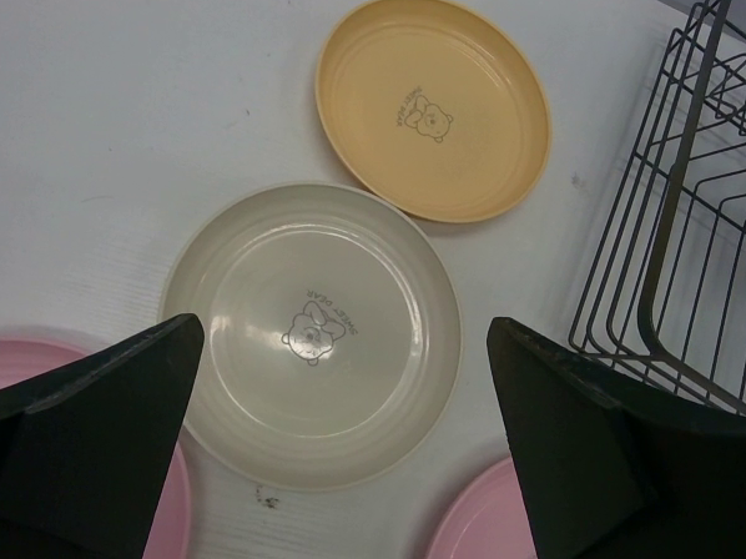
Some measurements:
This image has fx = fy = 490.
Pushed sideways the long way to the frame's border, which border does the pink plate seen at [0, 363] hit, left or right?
Right.
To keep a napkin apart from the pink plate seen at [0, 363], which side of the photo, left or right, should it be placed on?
Right.
